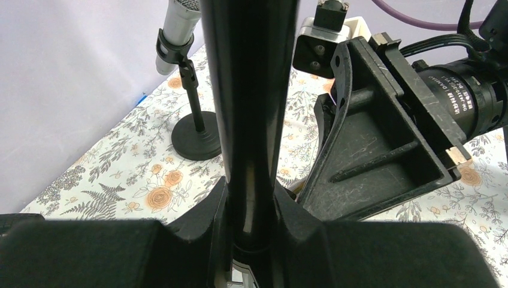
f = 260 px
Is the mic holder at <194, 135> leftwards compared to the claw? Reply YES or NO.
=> YES
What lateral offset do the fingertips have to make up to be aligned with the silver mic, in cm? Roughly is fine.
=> 7 cm to the left
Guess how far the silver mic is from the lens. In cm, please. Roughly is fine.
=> 26 cm
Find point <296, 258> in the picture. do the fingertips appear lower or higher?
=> higher
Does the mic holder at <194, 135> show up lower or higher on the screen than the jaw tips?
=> higher
